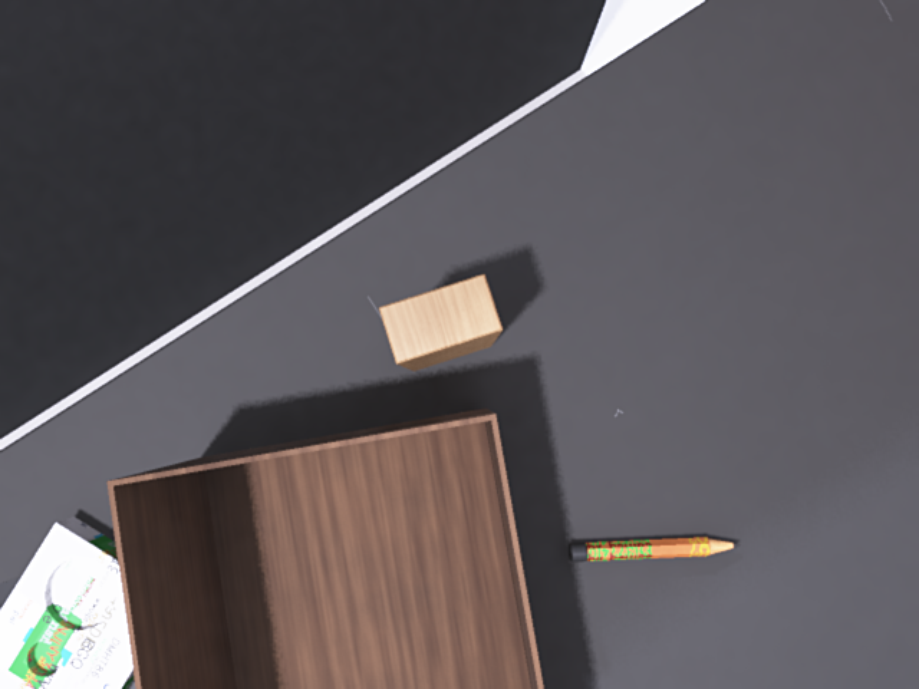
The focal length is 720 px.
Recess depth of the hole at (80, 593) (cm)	0.5
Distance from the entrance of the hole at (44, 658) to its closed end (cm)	0.7
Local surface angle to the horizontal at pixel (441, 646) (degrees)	0
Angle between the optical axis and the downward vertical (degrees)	4
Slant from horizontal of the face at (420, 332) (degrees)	0
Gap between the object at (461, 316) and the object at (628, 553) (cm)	12.7
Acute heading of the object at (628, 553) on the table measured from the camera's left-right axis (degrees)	3
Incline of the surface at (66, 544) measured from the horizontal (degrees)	0
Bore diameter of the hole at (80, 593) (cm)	4.1
